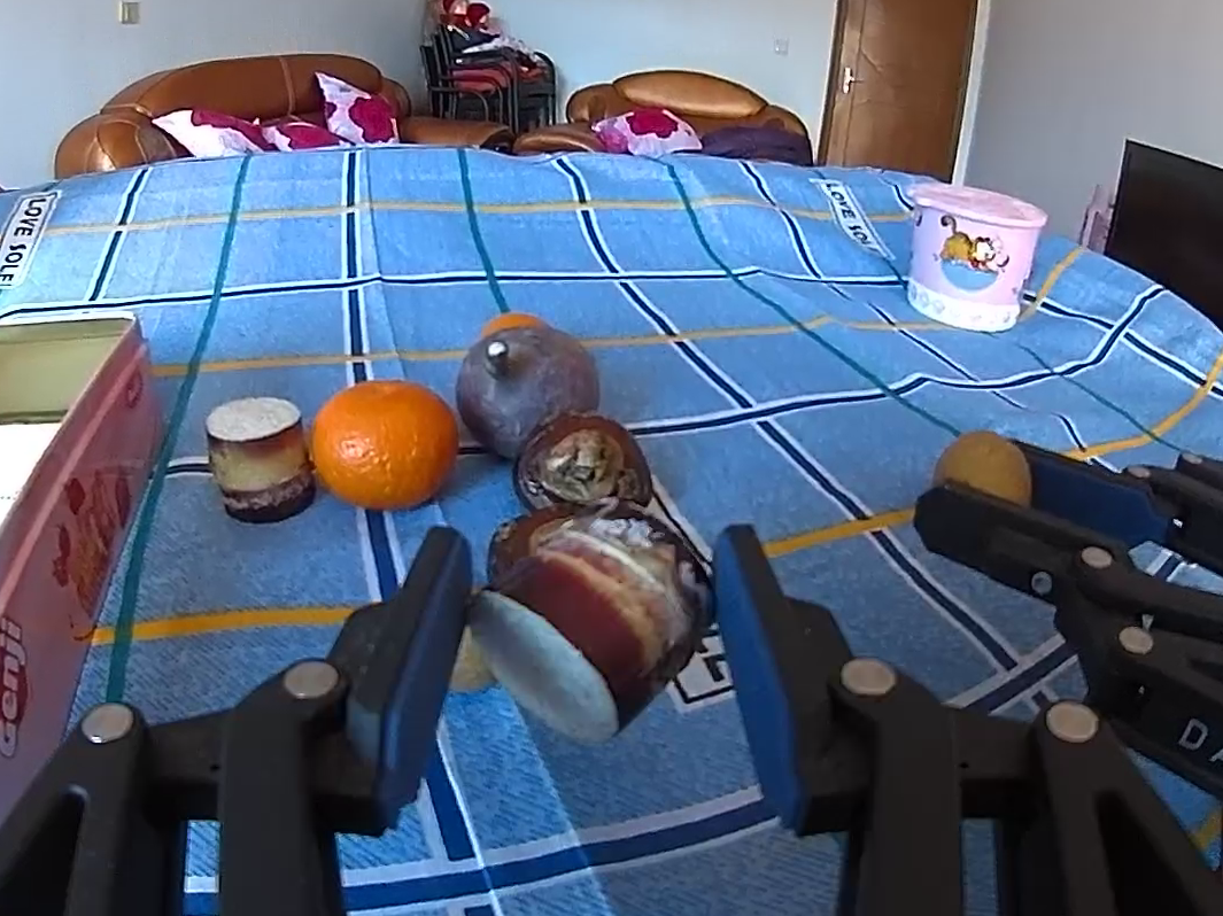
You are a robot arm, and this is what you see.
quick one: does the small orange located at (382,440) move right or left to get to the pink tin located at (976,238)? right
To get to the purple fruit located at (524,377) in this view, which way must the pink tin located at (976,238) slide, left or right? left
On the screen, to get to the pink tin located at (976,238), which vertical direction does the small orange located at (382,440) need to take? up
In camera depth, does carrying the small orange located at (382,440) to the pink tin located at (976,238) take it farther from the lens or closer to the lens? farther
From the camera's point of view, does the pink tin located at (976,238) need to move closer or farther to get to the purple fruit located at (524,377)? closer
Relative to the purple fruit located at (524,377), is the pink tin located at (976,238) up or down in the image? up
